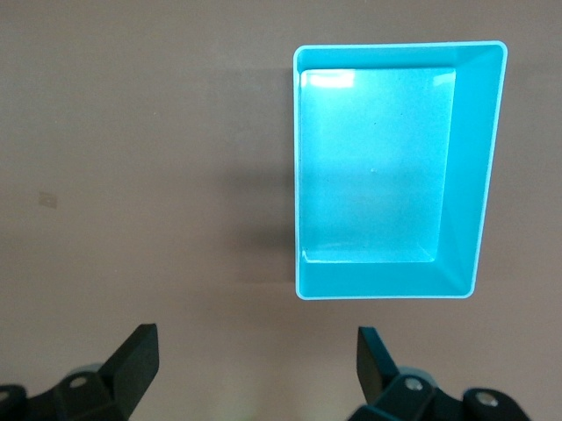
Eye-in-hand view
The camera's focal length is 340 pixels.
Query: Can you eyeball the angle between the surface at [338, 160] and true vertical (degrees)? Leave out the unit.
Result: 90
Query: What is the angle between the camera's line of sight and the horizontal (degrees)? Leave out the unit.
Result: 75
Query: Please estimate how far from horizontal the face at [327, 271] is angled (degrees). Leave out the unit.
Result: 86
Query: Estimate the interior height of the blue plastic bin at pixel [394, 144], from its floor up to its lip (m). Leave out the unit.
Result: 0.098
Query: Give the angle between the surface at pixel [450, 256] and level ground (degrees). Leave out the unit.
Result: 87
